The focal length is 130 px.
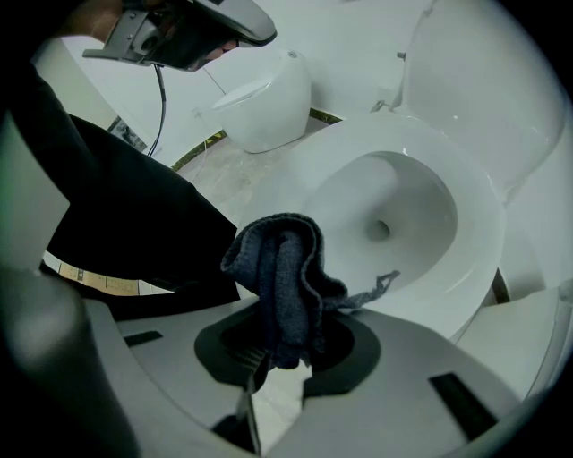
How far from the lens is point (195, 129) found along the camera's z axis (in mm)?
1044

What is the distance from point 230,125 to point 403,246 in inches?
41.64

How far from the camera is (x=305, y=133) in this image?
936 mm

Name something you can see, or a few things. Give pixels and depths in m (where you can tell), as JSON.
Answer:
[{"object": "seat", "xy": [474, 233]}, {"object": "bunched cloth", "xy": [285, 267], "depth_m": 0.081}]

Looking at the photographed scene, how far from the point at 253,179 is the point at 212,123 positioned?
101.1cm

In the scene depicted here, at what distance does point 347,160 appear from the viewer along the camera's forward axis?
21.2 cm

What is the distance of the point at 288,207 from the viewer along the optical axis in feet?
0.635

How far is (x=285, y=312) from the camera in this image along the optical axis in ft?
0.248

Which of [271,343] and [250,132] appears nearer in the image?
[271,343]

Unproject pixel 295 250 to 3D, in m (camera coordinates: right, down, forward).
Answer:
(0.004, 0.013, 0.085)

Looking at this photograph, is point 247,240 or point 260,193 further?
point 260,193

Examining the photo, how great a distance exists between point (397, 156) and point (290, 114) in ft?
2.592

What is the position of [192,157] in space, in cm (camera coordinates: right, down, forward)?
(-109.0, -82.3, 123.8)

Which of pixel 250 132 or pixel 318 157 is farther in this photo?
pixel 250 132

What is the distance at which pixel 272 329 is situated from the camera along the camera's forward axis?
7.8 centimetres

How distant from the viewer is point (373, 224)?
0.410 metres

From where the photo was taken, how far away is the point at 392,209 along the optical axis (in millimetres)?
338

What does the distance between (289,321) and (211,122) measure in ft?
5.754
